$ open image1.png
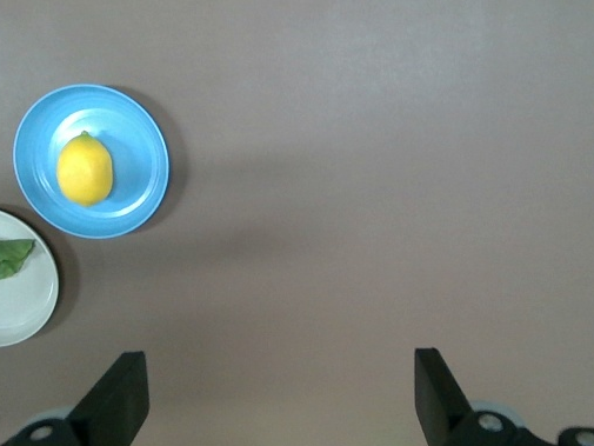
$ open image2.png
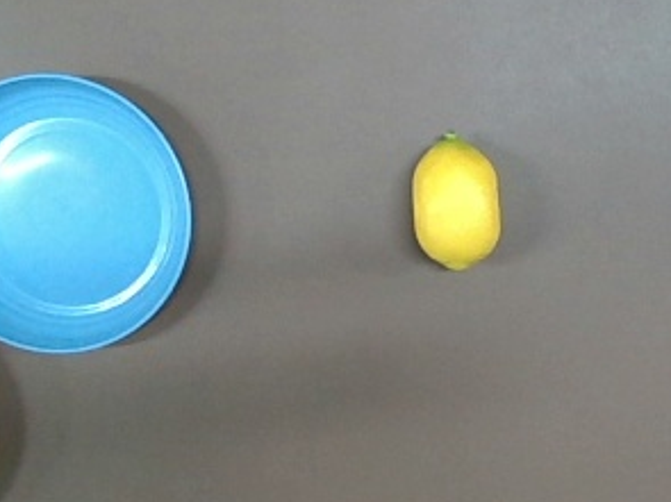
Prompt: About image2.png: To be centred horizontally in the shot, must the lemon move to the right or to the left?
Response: left

